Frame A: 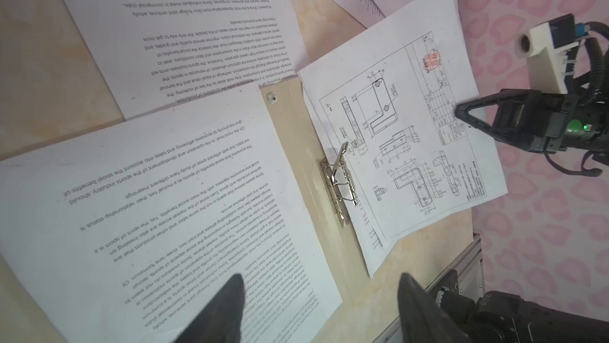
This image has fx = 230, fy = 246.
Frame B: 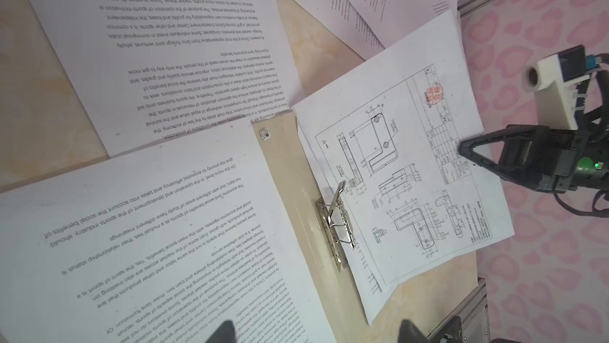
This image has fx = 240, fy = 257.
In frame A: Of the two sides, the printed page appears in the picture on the left.
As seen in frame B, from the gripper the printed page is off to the left.
